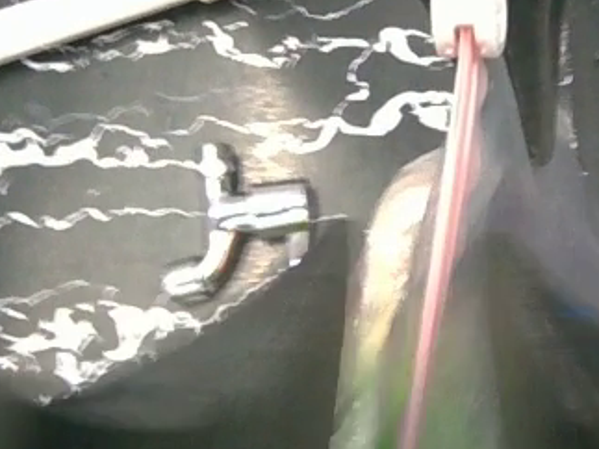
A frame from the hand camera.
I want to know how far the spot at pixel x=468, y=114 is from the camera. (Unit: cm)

around 12.6 centimetres

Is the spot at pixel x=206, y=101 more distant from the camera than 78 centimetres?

no

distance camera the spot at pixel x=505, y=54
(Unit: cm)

around 13.2 centimetres

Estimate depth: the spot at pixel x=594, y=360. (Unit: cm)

around 8.3 centimetres

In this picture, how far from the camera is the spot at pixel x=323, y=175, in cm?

around 44.6 centimetres

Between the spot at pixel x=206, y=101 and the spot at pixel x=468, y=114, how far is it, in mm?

around 347 millimetres

